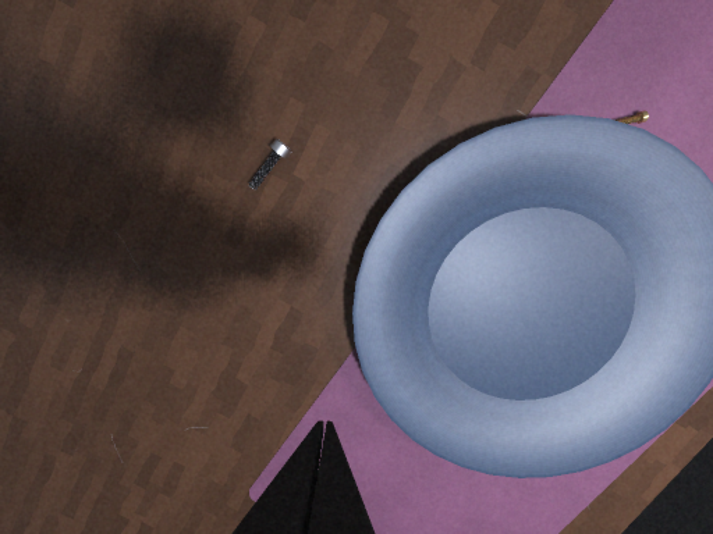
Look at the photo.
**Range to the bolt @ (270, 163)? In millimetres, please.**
Approx. 188 mm

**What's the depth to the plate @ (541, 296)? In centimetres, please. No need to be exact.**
Approx. 20 cm

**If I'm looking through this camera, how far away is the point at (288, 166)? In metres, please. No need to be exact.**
Approx. 0.20 m

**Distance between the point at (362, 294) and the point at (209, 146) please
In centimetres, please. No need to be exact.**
Approx. 13 cm

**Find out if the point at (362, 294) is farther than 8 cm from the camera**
Yes

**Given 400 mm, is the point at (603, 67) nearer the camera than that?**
Yes

